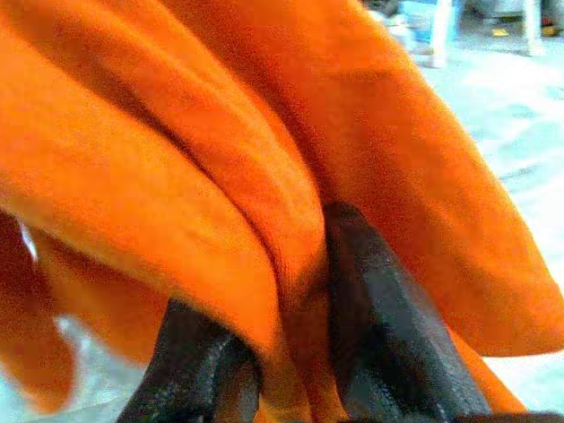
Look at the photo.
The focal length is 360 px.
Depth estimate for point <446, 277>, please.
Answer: About 8.7 cm.
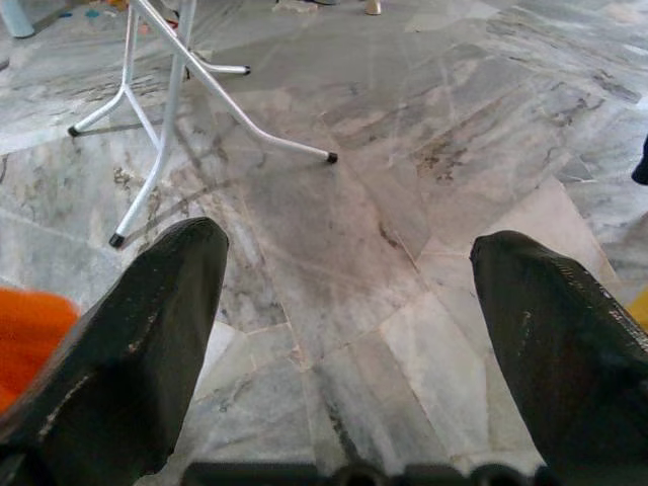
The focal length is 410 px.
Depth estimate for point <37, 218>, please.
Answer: About 107.5 cm.
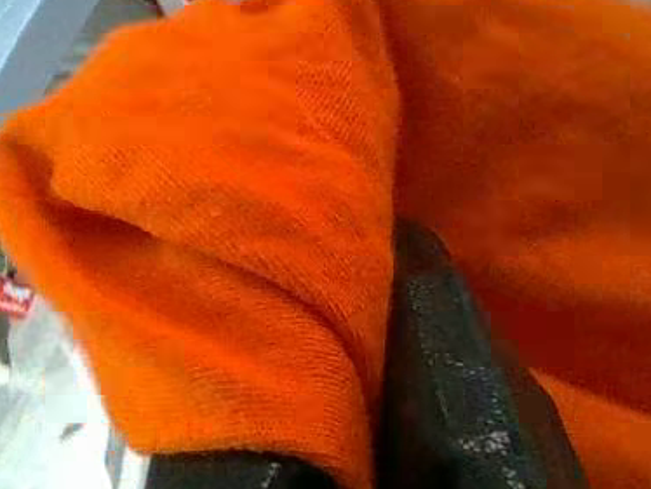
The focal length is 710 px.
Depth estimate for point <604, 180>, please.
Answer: About 10.7 cm.
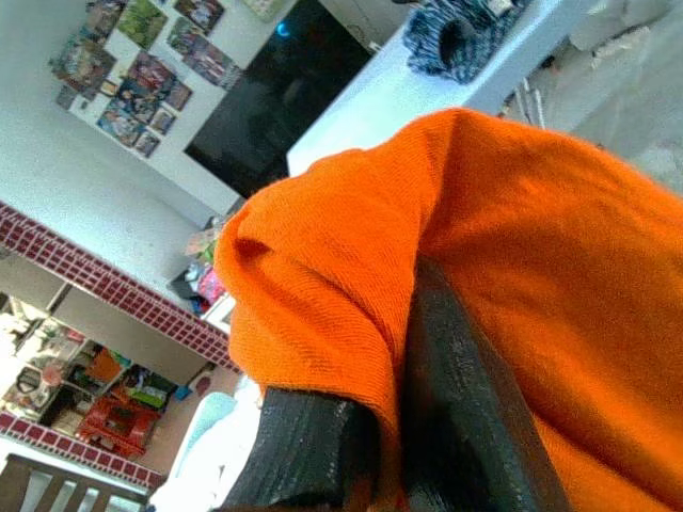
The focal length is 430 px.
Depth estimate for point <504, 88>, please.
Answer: About 64.0 cm.
